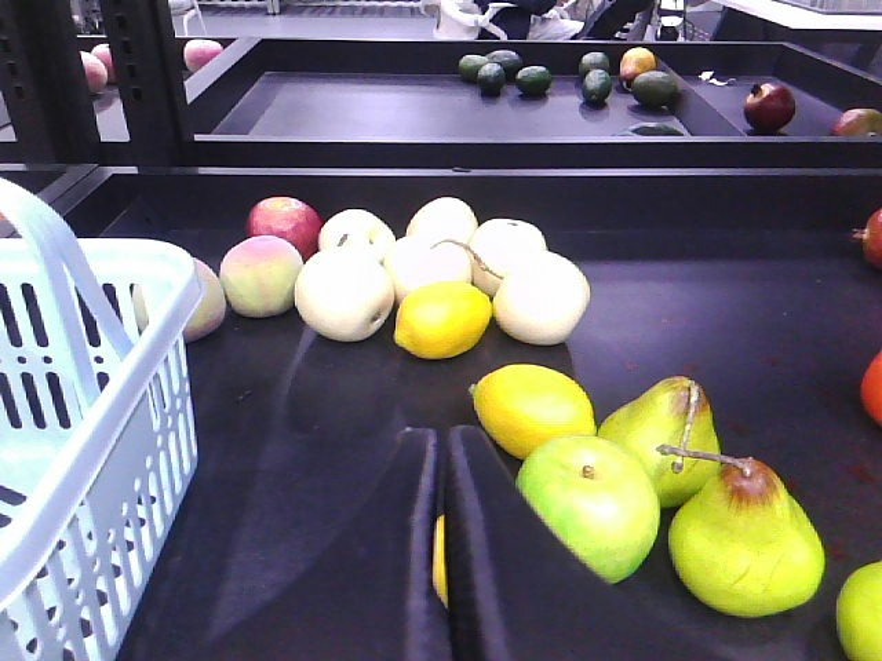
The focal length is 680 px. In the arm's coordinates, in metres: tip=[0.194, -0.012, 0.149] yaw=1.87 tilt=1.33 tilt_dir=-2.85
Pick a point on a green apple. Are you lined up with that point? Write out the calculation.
Green apple: pixel (859, 605)
Going straight down, the gripper lands: below the picture
Error right in the picture ≈ 0.223 m
Error up in the picture ≈ 0.113 m
Picture right, in the arm's axes = (cos(yaw), sin(yaw)) = (cos(1.87), sin(1.87)) = (-0.295, 0.956)
Picture up, in the arm's axes = (-sin(yaw), cos(yaw)) = (-0.956, -0.295)
Move = error right * picture right + error up * picture up = 0.223 * (-0.295, 0.956) + 0.113 * (-0.956, -0.295) = (-0.174, 0.180) m
Goal = tip + move = (0.194, -0.012) + (-0.174, 0.180) = (0.020, 0.168) m
Length of the move = sqrt((-0.174)^2 + 0.180^2) = 0.250 m
Lined up (within 0.02 m)? 0.250 >= 0.02, so no
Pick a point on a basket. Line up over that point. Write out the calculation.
Basket: pixel (97, 413)
Going straight down, the gripper lands: below the picture
Error right in the picture ≈ -0.132 m
Error up in the picture ≈ 0.126 m
Picture right, in the arm's axes = (cos(yaw), sin(yaw)) = (cos(1.87), sin(1.87)) = (-0.295, 0.956)
Picture up, in the arm's axes = (-sin(yaw), cos(yaw)) = (-0.956, -0.295)
Move = error right * picture right + error up * picture up = -0.132 * (-0.295, 0.956) + 0.126 * (-0.956, -0.295) = (-0.082, -0.163) m
Goal = tip + move = (0.194, -0.012) + (-0.082, -0.163) = (0.112, -0.175) m
Length of the move = sqrt((-0.082)^2 + (-0.163)^2) = 0.182 m
Already lined up (within 0.02 m)? 0.182 >= 0.02, so no
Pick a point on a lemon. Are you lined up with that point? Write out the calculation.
Lemon: pixel (528, 405)
Going straight down, the gripper lands: below the picture
Error right in the picture ≈ 0.076 m
Error up in the picture ≈ 0.253 m
Picture right, in the arm's axes = (cos(yaw), sin(yaw)) = (cos(1.87), sin(1.87)) = (-0.295, 0.956)
Picture up, in the arm's axes = (-sin(yaw), cos(yaw)) = (-0.956, -0.295)
Move = error right * picture right + error up * picture up = 0.076 * (-0.295, 0.956) + 0.253 * (-0.956, -0.295) = (-0.264, -0.002) m
Goal = tip + move = (0.194, -0.012) + (-0.264, -0.002) = (-0.070, -0.014) m
Length of the move = sqrt((-0.264)^2 + (-0.002)^2) = 0.264 m
Lined up (within 0.02 m)? 0.264 >= 0.02, so no
